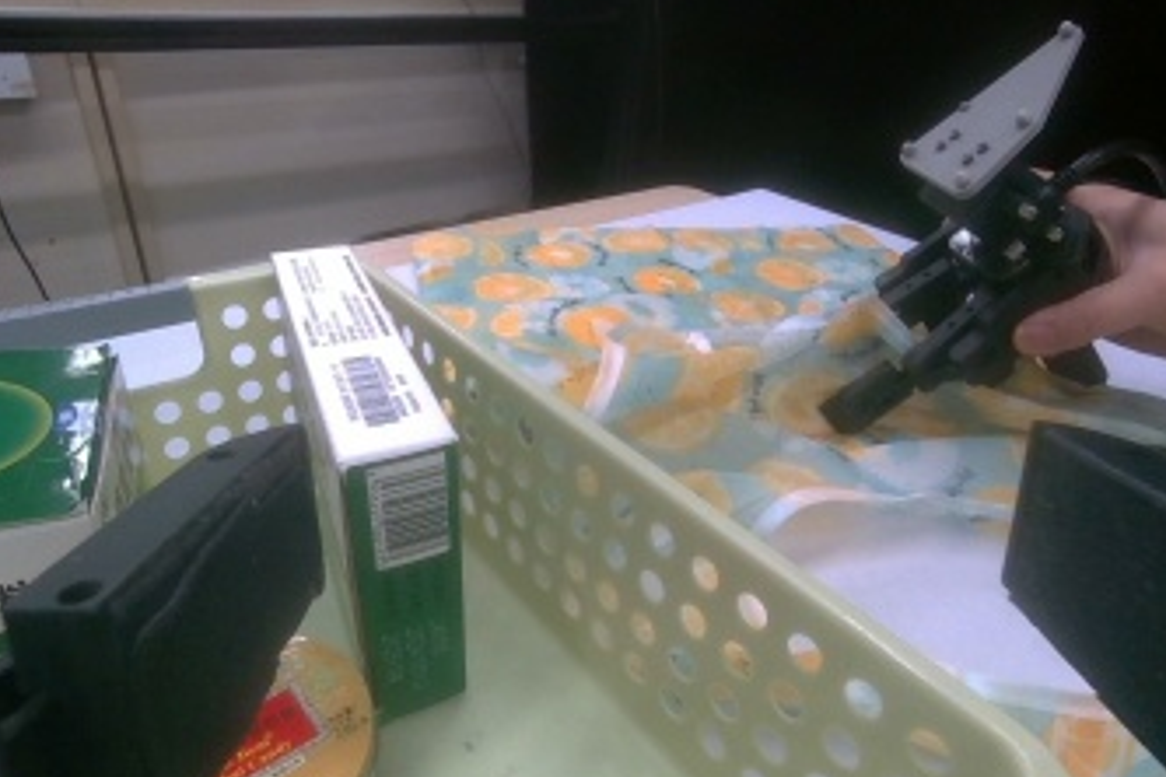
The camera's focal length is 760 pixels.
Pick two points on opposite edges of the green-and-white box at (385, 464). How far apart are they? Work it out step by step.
Physical size ≈ 15.7 cm
Edge pixels: (346, 251), (430, 702)
Size in pixels = √((430 - 346)² + (702 - 251)²) = 459 px
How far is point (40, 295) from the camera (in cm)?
134.3
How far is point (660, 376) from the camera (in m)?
0.390
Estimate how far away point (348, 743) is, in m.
0.186
